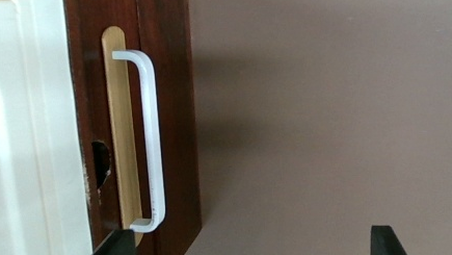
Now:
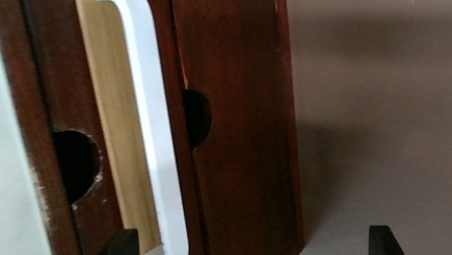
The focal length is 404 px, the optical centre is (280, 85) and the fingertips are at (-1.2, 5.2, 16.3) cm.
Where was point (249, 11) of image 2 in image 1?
[176, 61]
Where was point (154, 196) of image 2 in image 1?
[149, 178]
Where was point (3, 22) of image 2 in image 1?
[76, 74]
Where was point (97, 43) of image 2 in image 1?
[113, 85]
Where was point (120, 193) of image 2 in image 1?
[120, 182]
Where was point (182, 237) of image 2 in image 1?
[162, 203]
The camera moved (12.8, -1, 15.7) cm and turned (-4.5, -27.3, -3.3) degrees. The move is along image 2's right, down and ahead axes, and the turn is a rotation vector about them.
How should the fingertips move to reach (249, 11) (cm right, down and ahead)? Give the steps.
Same point in image 1: (176, 61)
Lens distortion: small
With the camera's turn undone = (176, 61) rotated by (4.5, 27.3, 3.3) degrees = (375, 28)
Shift in x = 375 - 249 = 126 px
Pixels from centre = 375 - 280 = 95 px
Depth = (focal length × move right - pixels from centre × move ahead) / shift = (404 × 12.8 - 95 × 15.7) / 126 = (5171.2 - 1491.5) / 126 = 3679.7 / 126 = 29.2 cm
Right of the camera = (x - centre x) × depth / focal length = (249 - 280) × 29.2 / 404 = -2.2 cm
Down from the camera = (y - centre y) × depth / focal length = (11 - 85) × 29.2 / 404 = -5.3 cm
From the fingertips = (right, down, depth) - fingertips = (-2.2, -5.3, 29.2) - (-1.2, 5.2, 16.3) = (-1.0, -10.5, 12.9) cm
Between the fingers? no
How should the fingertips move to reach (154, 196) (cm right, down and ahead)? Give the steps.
Same point in image 1: (149, 178)
Lens distortion: small
With the camera's turn undone = (149, 178) rotated by (4.5, 27.3, 3.3) degrees = (343, 140)
Shift in x = 343 - 154 = 189 px
Pixels from centre = 343 - 280 = 63 px
Depth = (focal length × move right - pixels from centre × move ahead) / shift = (404 × 12.8 - 63 × 15.7) / 189 = (5171.2 - 989.1) / 189 = 4182.1 / 189 = 22.1 cm
Right of the camera = (x - centre x) × depth / focal length = (154 - 280) × 22.1 / 404 = -6.9 cm
Down from the camera = (y - centre y) × depth / focal length = (196 - 85) × 22.1 / 404 = 6.1 cm
From the fingertips = (right, down, depth) - fingertips = (-6.9, 6.1, 22.1) - (-1.2, 5.2, 16.3) = (-5.7, 0.9, 5.8) cm
Between the fingers? no
